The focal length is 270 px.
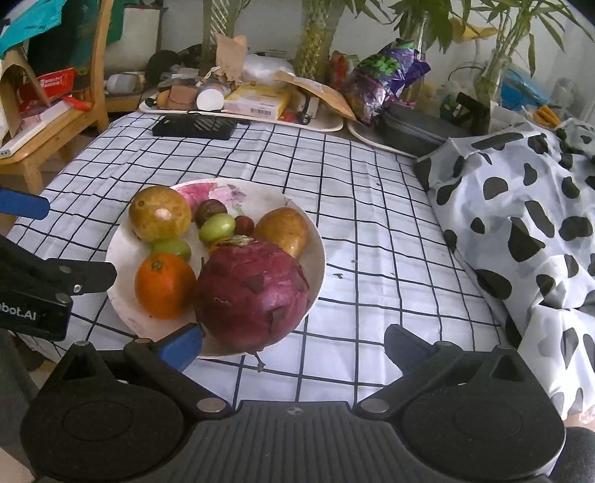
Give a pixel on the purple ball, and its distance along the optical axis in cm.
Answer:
[254, 294], 15.5 cm

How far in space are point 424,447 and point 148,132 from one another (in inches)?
21.23

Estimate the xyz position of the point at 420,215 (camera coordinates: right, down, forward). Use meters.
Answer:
(0.182, -0.063, 0.367)

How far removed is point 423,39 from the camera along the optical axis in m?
0.424

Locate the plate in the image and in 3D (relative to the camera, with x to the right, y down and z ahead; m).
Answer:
[123, 296], at (-0.141, 0.031, 0.199)

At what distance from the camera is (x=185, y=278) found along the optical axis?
0.194 metres

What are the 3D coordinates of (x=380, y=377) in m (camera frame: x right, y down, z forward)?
(0.073, 0.101, 0.213)

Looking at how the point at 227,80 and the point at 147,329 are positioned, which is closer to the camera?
the point at 147,329

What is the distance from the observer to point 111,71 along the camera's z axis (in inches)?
26.63

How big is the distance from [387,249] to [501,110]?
1.528 feet

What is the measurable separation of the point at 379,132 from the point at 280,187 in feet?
0.886

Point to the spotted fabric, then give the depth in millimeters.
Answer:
(520, 223), 280 millimeters

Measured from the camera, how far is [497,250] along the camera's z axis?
0.283m

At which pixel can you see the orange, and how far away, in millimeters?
(164, 286), 183 millimeters

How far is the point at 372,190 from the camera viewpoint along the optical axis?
0.382 m

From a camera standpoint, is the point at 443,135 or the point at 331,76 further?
the point at 331,76

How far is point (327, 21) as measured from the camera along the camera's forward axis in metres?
0.415

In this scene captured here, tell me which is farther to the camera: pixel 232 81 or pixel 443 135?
pixel 232 81

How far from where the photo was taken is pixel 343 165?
1.367 ft

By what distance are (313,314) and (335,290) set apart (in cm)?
3.6

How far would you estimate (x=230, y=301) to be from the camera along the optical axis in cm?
15.4
